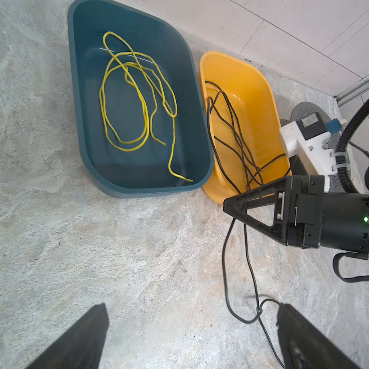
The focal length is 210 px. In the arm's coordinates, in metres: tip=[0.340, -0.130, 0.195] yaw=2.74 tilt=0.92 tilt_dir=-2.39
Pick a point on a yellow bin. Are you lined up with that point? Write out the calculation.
Yellow bin: at (253, 79)
Where the gripper would land if lowered straight down: (116, 292)
Error right in the picture ≈ 0.211 m
Error up in the picture ≈ 0.361 m
Picture right, in the arm's axes = (cos(yaw), sin(yaw)) = (cos(2.74), sin(2.74)) = (-0.920, 0.391)
Picture up, in the arm's axes = (-sin(yaw), cos(yaw)) = (-0.391, -0.920)
Move = error right * picture right + error up * picture up = 0.211 * (-0.920, 0.391) + 0.361 * (-0.391, -0.920) = (-0.335, -0.250) m
New position = tip + move = (0.340, -0.130) + (-0.335, -0.250) = (0.005, -0.380) m
Distance to move = sqrt((-0.335)^2 + (-0.250)^2) = 0.418 m
Lined up (within 0.02 m)? 0.418 >= 0.02, so no
